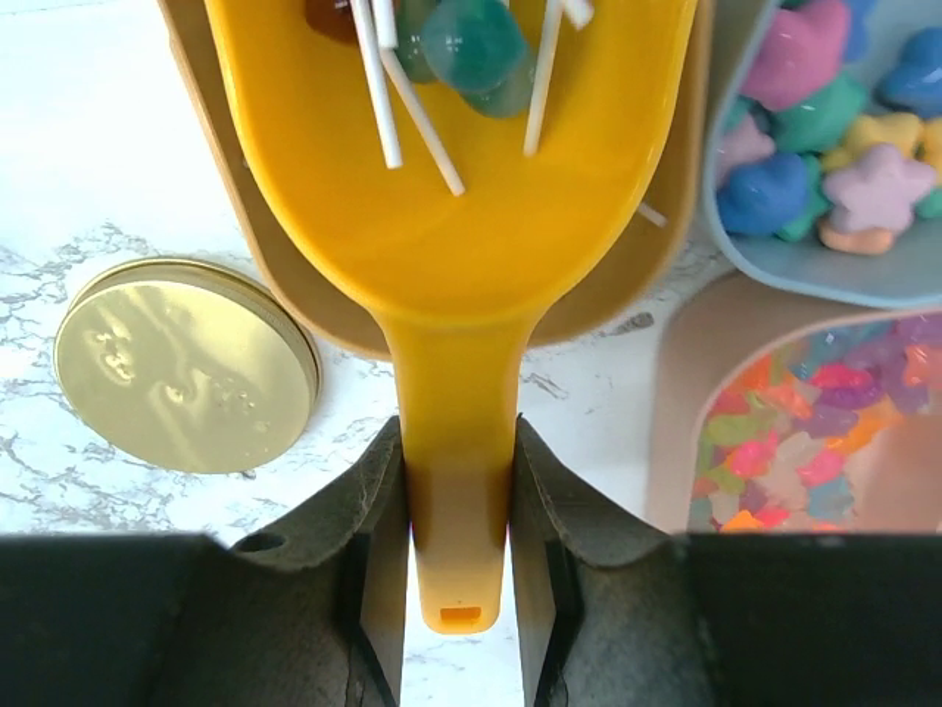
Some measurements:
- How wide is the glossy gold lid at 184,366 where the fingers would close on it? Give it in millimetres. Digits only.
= 81
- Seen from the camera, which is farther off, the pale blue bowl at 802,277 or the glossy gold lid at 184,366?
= glossy gold lid
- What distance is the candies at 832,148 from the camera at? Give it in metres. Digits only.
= 0.154
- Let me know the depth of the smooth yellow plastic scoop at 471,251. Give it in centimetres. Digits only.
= 10.1
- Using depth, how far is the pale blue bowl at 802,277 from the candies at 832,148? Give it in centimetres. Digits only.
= 3.8
